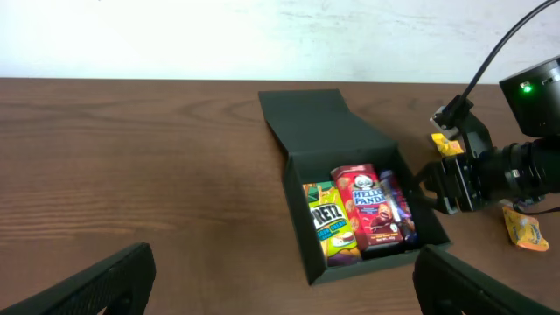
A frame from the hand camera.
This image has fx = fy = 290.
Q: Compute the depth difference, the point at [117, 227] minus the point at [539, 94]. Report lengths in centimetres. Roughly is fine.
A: 17
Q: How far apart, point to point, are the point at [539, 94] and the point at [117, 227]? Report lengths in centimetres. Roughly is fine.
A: 52
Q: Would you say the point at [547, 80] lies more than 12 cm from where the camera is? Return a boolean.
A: true
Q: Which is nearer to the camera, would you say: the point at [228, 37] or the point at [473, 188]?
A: point at [473, 188]
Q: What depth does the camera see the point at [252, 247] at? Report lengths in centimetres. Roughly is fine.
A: 43
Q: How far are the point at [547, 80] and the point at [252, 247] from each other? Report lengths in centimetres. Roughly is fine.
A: 39
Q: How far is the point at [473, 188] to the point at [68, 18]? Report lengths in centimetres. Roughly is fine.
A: 71
